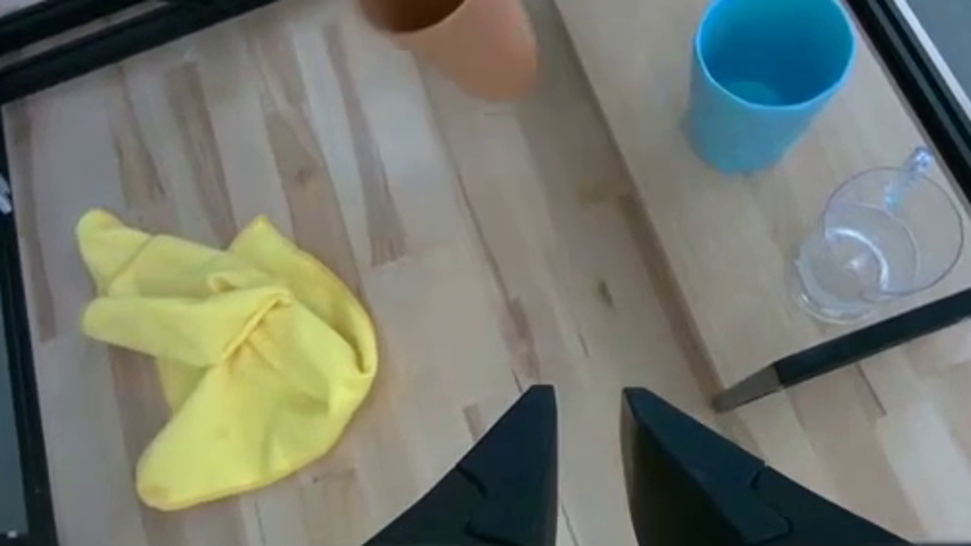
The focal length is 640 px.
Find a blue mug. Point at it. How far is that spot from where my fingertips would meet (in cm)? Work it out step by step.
Where the fingertips would meet: pixel (604, 415), depth: about 10.9 cm
Blue mug: pixel (768, 70), depth: about 43.1 cm
Forward = object depth - fingertip depth = 43.1 - 10.9 = 32.2 cm
Right of the fingertips: about 14.3 cm
Down from the fingertips: about -17.9 cm
Total distance = sqrt(forward^2 + right^2 + down^2) = sqrt(32.2^2 + 14.3^2 + (-17.9)^2) = 39.5 cm
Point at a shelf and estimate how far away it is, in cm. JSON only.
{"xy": [703, 249], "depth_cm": 42.8}
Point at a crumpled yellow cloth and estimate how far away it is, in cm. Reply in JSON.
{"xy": [226, 354], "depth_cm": 46.3}
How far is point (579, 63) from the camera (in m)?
0.483
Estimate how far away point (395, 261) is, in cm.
49.7
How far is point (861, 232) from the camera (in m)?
0.419
